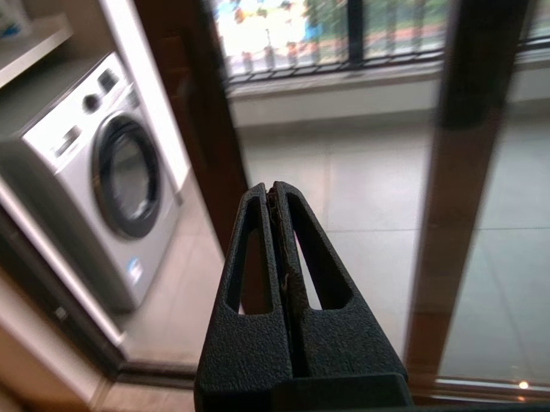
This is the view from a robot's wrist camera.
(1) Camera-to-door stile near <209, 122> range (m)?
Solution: 0.58 meters
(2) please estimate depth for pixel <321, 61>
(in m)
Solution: 2.67 meters
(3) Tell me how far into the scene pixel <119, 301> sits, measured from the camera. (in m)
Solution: 1.62 meters
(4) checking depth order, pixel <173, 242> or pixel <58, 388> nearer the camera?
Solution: Pixel <58, 388>
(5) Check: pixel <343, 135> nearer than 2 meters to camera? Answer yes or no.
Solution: No
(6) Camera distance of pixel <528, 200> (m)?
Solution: 1.64 meters
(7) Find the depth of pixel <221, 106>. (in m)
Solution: 0.57 meters
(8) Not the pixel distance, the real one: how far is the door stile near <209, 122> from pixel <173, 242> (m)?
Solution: 1.54 meters
